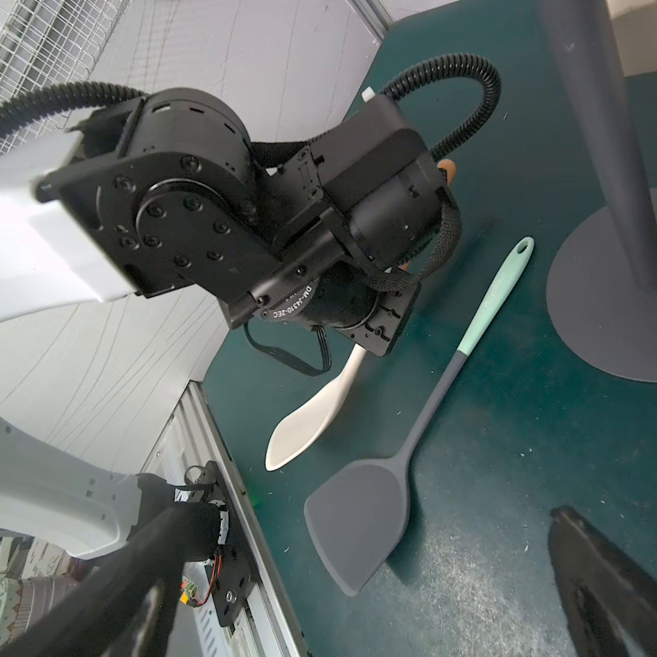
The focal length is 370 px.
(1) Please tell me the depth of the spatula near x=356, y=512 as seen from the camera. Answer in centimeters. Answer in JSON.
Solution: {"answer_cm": 33.2}
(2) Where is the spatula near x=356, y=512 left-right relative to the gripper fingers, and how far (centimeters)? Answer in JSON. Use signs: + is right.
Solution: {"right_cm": -0.8}
